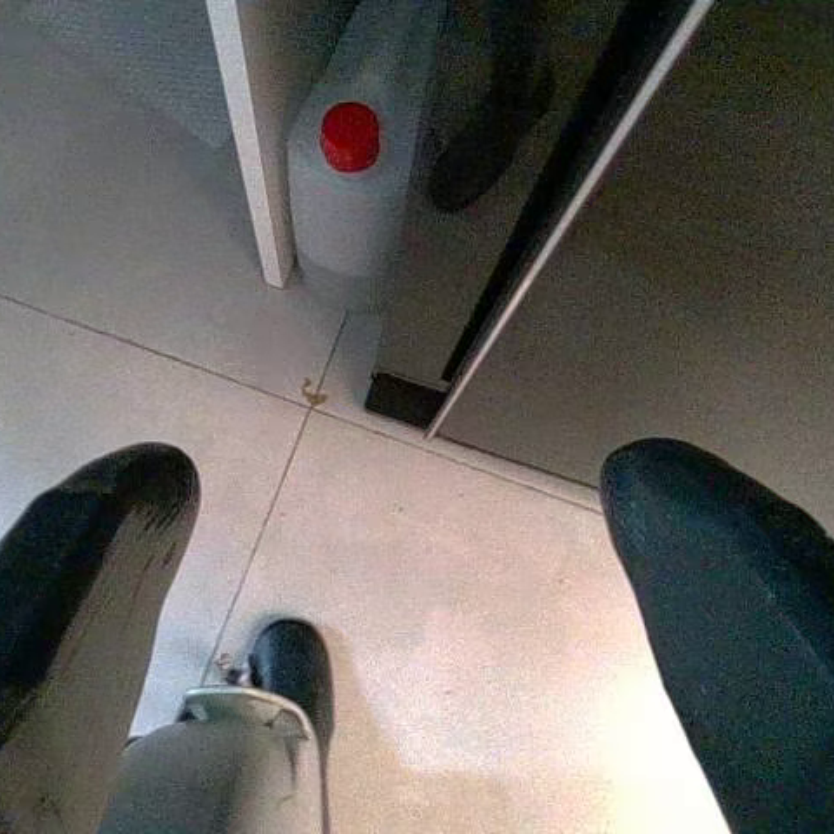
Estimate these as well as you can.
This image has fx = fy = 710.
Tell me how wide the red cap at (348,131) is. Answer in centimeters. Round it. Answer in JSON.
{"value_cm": 4}
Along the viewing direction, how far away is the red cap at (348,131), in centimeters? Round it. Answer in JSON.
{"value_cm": 47}
